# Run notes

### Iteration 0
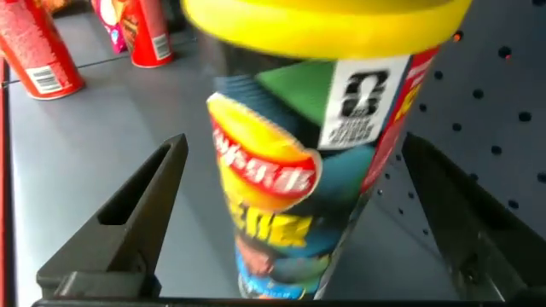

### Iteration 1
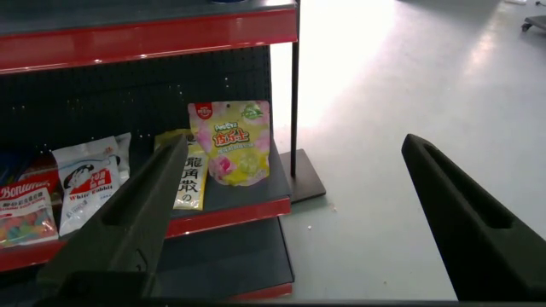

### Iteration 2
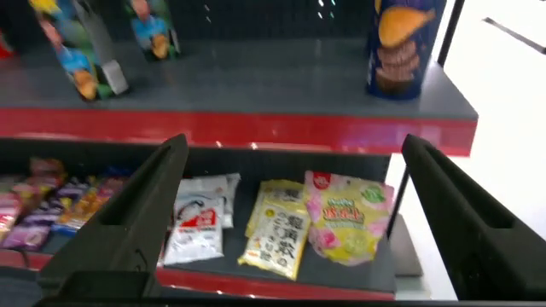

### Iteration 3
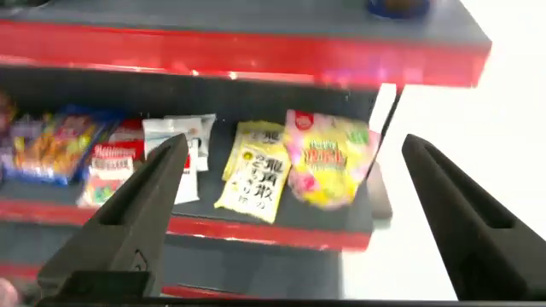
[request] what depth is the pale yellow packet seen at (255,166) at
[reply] 65.4 centimetres
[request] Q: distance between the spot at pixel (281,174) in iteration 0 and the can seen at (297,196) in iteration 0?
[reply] 1.2 centimetres
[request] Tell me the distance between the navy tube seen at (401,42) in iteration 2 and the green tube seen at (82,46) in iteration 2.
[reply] 34.9 centimetres
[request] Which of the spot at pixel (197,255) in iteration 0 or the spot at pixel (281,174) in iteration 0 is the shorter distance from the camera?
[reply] The spot at pixel (281,174) in iteration 0
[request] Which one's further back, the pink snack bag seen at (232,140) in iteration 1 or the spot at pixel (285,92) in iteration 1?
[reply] The spot at pixel (285,92) in iteration 1
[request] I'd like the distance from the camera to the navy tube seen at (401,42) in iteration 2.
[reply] 28.4 centimetres
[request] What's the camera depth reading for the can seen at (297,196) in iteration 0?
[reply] 8.9 centimetres
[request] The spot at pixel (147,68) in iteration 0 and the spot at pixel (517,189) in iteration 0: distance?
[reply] 46.7 centimetres
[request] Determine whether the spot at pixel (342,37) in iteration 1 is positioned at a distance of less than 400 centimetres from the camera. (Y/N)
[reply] Y
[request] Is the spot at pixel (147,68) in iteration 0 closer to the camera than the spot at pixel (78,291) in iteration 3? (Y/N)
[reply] N
